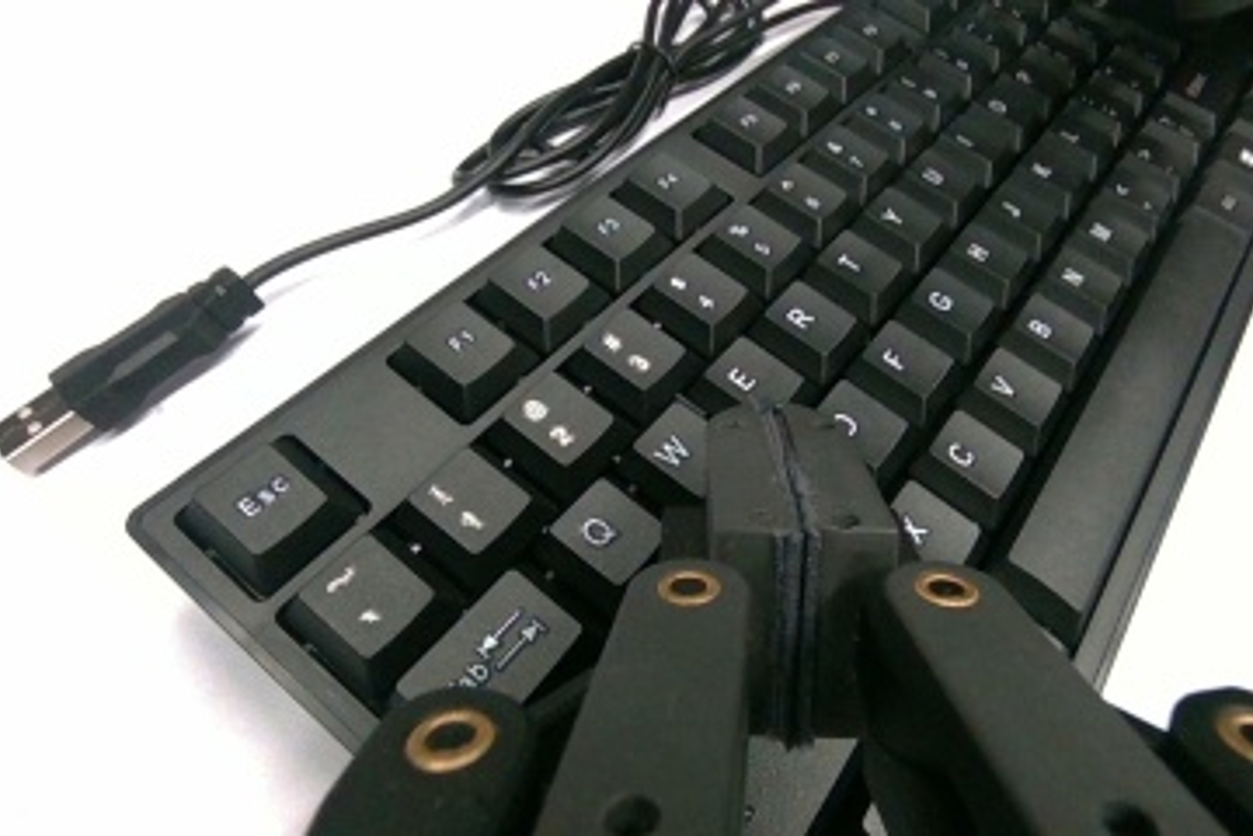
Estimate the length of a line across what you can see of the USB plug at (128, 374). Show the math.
Actual size ~ 1.2 cm
Edge pixels: (109, 343), (146, 402)
Size in pixels = sqrt((146 - 109)**2 + (402 - 343)**2) = 70 px
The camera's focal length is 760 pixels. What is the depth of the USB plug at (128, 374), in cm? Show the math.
Distance = focal length * actual size / size in pixels = 760 * 1.2 / 70 = 13.0 cm
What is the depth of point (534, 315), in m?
0.132
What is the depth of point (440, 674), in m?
0.099
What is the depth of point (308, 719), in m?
0.113
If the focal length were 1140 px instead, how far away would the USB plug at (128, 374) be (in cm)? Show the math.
Distance = focal length * actual size / size in pixels = 1140 * 1.2 / 70 = 19.5 cm
